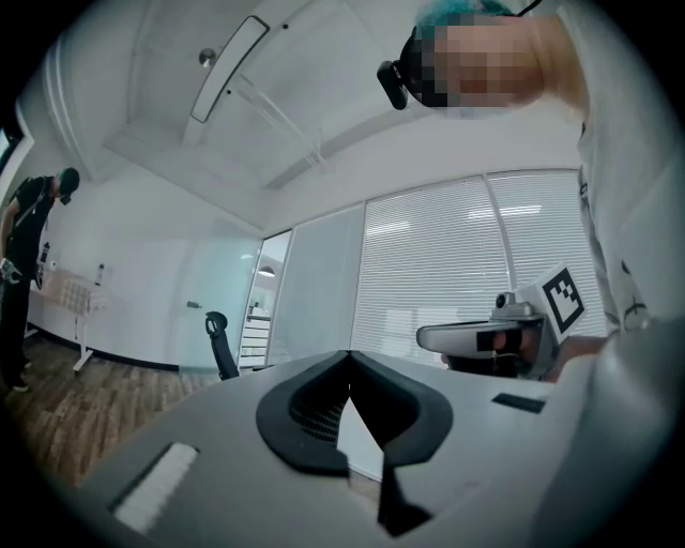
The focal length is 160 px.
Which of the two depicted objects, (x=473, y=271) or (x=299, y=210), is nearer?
(x=473, y=271)

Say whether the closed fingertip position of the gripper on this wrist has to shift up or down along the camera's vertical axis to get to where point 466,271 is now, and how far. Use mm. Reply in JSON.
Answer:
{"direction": "up", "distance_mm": 57}

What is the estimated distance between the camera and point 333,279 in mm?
1552

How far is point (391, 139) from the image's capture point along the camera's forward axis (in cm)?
165.8

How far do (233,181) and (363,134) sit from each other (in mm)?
2336

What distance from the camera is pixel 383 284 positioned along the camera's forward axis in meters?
1.243

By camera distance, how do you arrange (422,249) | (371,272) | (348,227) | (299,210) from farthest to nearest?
1. (299,210)
2. (348,227)
3. (371,272)
4. (422,249)

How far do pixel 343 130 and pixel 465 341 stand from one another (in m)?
2.575

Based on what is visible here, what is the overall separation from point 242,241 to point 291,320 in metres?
1.781

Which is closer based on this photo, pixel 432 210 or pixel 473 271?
pixel 473 271

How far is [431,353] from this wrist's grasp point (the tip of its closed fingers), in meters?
1.070

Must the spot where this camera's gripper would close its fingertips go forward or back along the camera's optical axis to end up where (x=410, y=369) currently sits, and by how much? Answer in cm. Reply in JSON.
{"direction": "back", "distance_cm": 3.6}

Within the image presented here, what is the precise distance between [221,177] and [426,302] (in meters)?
3.473

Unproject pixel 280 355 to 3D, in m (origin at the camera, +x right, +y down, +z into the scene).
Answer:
(-0.716, 0.959, 1.654)

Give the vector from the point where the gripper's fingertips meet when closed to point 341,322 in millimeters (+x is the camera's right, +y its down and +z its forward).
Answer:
(-24, 383, 1237)

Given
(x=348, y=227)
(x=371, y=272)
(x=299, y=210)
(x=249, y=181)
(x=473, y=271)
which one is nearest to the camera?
(x=473, y=271)

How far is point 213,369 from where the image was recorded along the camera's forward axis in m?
1.883

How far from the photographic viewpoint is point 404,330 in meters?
1.046

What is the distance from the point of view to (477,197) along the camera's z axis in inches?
38.41

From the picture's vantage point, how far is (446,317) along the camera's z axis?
3.000 feet

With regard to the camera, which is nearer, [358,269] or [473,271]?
[473,271]

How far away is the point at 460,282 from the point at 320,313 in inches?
47.18

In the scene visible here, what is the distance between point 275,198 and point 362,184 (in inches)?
84.88

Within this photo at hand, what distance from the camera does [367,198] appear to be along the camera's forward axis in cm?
157.9

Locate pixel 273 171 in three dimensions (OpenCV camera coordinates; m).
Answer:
(-1.309, -1.867, 2.593)

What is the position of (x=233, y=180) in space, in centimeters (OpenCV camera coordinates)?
(-199.3, -166.4, 237.1)

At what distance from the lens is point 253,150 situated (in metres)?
2.147
